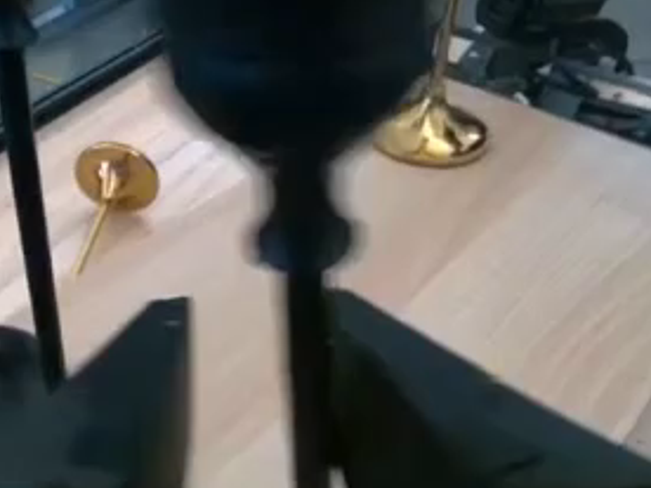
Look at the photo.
* **lens-to-pixel (x=232, y=218) distance:** 362 millimetres.
* **black candle stick holder position in the image:** (x=293, y=119)
* **distance pixel (x=633, y=189) to pixel (x=192, y=258):** 234 millimetres.
